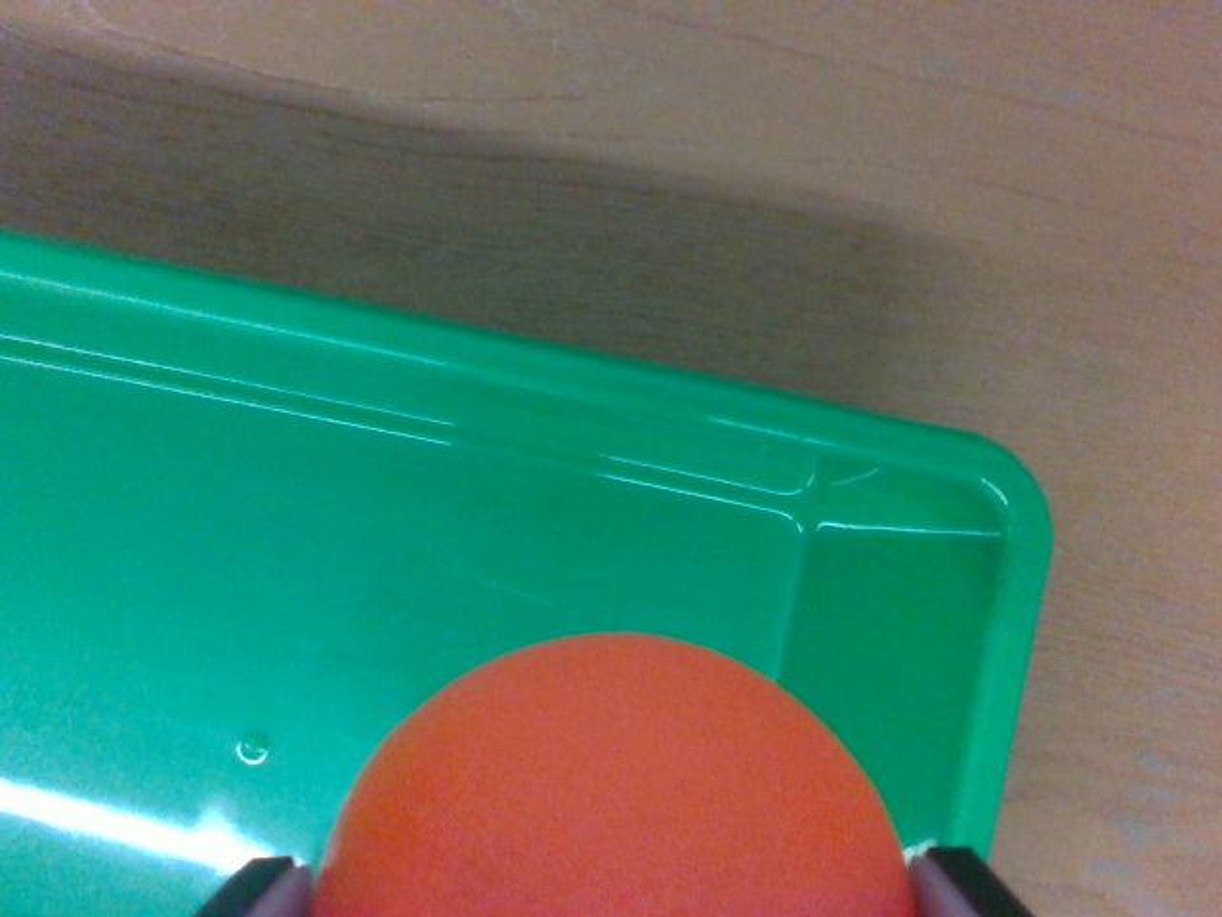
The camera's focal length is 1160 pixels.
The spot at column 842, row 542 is 34 mm above the table.
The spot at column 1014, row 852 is 0 mm above the table.
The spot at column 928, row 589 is 99 mm above the table.
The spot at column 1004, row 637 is 131 mm above the table.
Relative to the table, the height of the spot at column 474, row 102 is 0 mm.
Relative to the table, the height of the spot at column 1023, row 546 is 131 mm.
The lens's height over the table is 403 mm.
